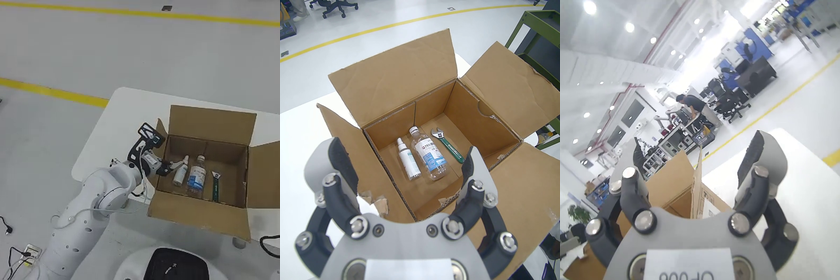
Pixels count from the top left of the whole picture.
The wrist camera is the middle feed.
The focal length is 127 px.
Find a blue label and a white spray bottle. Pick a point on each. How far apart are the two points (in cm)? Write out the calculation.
Blue label: pixel (430, 156), depth: about 34.3 cm
White spray bottle: pixel (408, 161), depth: about 34.9 cm
Gap across the image: about 6.2 cm
Depth gap = 34.9 - 34.3 = 0.6 cm
Distance = sqrt(gap across the image^2 + depth gap^2) = sqrt(6.2^2 + 0.6^2) = 6.2 cm
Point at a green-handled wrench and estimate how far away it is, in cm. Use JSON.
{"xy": [451, 149], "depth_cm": 38.5}
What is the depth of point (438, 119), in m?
0.434
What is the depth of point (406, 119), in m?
0.340
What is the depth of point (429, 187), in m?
0.353
